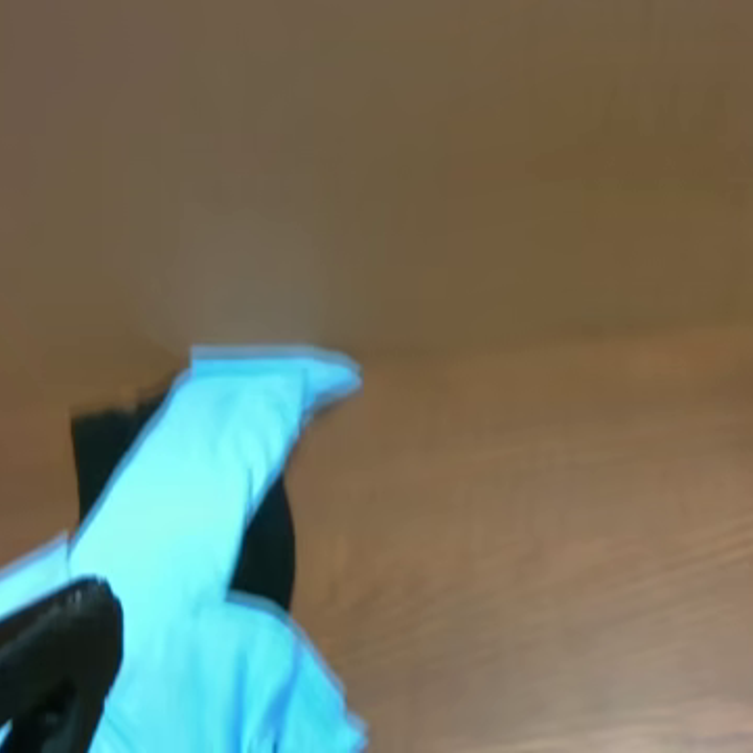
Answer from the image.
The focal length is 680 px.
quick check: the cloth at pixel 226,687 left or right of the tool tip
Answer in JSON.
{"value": "left"}
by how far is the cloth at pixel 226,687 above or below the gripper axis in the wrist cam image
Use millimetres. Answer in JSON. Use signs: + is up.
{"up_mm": -249}
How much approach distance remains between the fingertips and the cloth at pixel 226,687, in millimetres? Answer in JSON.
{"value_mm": 192}
